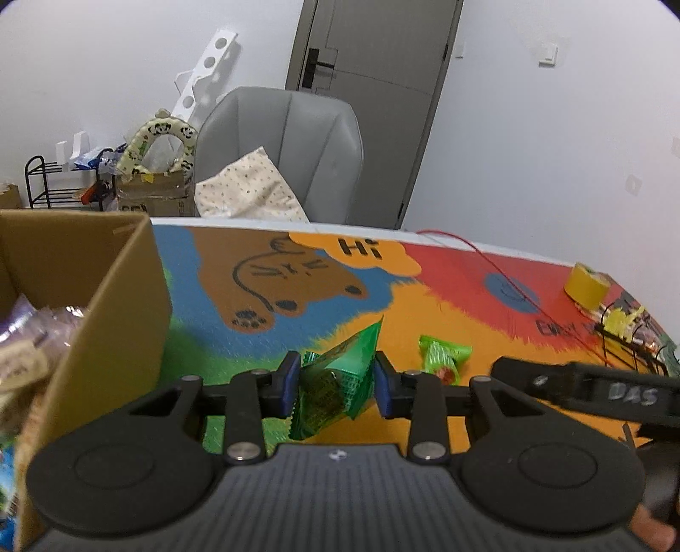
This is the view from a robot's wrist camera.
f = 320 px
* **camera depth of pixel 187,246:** 32.9 centimetres.
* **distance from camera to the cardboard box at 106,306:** 10.9 centimetres.
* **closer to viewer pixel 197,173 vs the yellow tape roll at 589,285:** The yellow tape roll at 589,285.
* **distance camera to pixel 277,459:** 5.7 centimetres.
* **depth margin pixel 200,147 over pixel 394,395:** 64.5 centimetres.
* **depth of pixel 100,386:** 9.6 centimetres.
